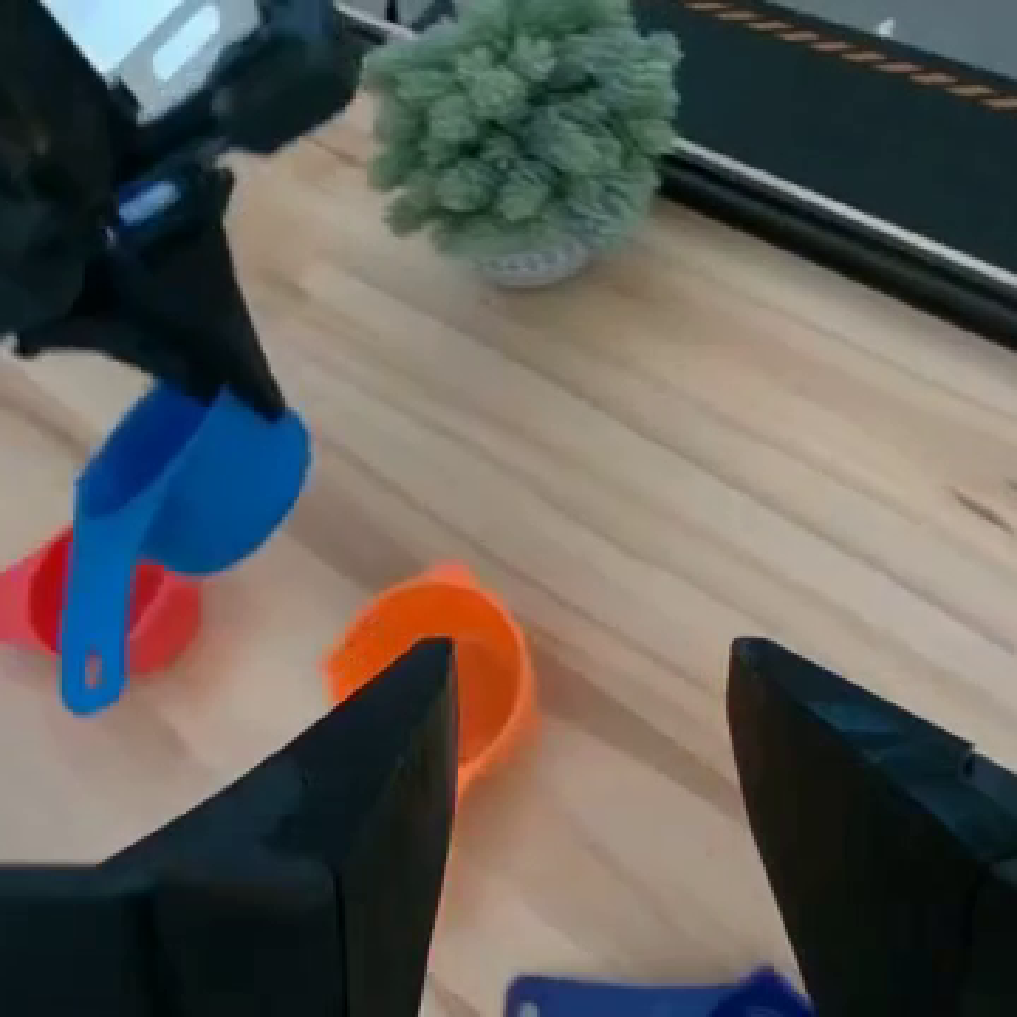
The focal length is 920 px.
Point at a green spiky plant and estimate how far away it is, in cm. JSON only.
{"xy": [529, 94], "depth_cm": 41.4}
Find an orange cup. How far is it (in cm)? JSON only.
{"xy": [442, 605], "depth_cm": 39.9}
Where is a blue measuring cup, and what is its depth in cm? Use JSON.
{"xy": [190, 484], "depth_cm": 30.0}
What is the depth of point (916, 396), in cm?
44.1
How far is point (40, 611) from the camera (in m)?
0.45
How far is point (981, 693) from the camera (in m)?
0.38
